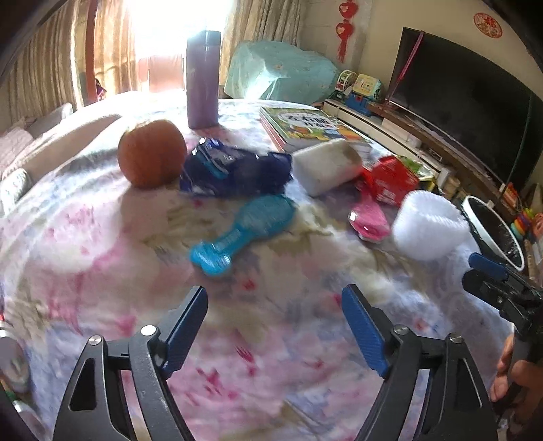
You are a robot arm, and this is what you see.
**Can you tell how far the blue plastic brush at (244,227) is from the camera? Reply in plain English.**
About 0.182 metres from the camera.

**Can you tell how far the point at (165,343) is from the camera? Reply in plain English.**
About 0.064 metres from the camera.

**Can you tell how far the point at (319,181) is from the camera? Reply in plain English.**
About 0.219 metres from the camera.

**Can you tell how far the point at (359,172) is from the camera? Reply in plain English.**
About 0.235 metres from the camera.

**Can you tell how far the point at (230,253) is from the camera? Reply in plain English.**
About 0.166 metres from the camera.

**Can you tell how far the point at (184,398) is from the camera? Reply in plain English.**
About 0.098 metres from the camera.

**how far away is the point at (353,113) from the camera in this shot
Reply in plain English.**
That's 1.305 metres.

